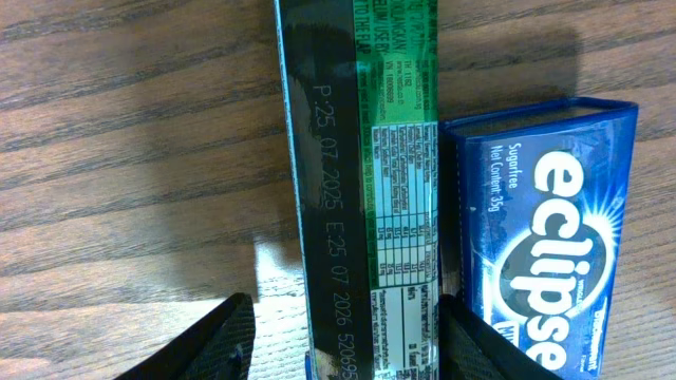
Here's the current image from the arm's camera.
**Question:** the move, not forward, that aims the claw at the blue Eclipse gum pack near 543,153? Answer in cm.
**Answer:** 4.2 centimeters to the right / 4.9 centimeters up.

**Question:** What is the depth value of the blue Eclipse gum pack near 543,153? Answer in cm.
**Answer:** 6.8 centimeters.

